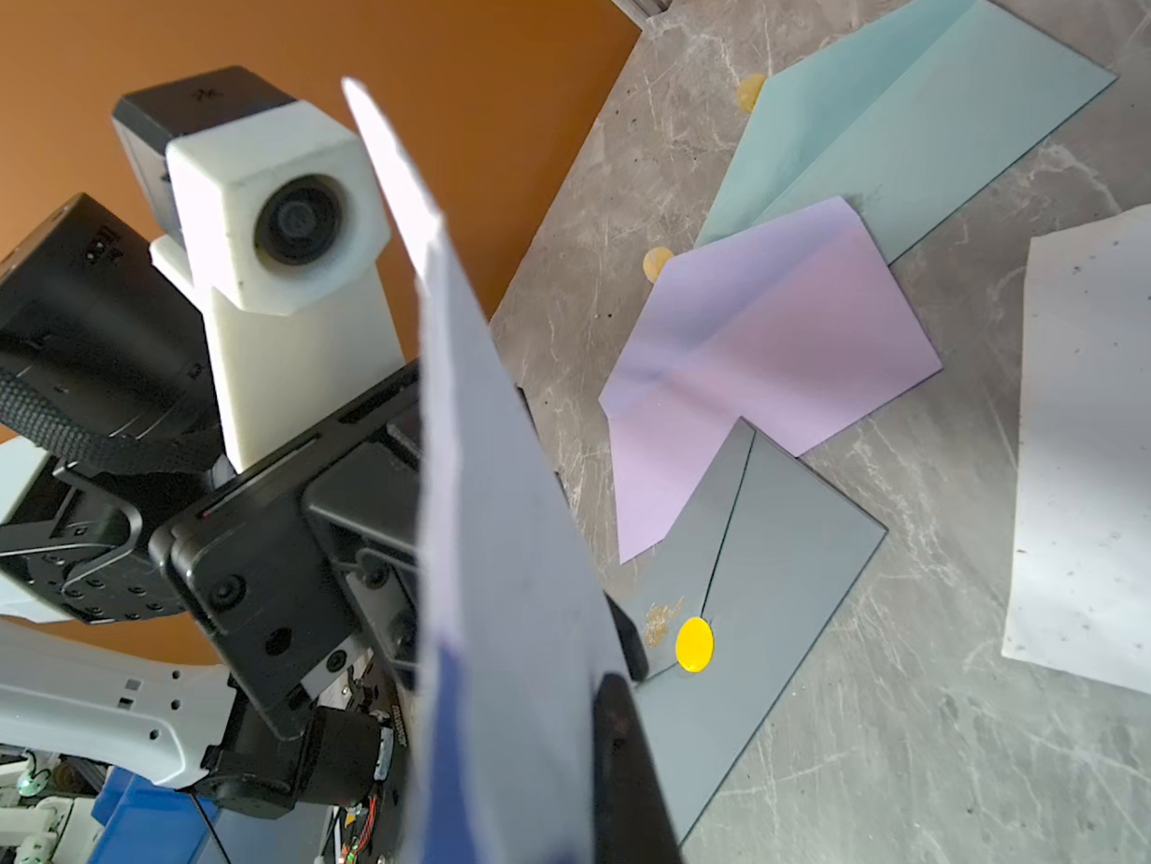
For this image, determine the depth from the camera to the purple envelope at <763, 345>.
From the viewpoint of this photo, the purple envelope at <763, 345> is 38.7 cm away.

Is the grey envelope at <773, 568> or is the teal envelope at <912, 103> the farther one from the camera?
Of the grey envelope at <773, 568> and the teal envelope at <912, 103>, the more remote from the camera is the teal envelope.

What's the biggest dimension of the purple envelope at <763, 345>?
Based on the photo, the length of the purple envelope at <763, 345> is estimated at 22.0 cm.

